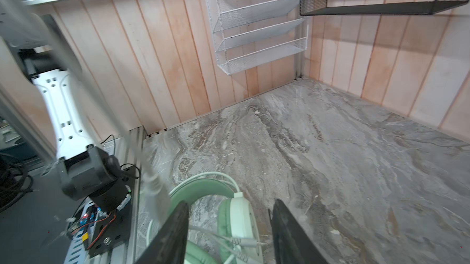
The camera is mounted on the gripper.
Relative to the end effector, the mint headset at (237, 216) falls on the right.
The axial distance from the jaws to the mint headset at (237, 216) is 3.7 inches.
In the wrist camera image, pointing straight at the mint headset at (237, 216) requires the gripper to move down.
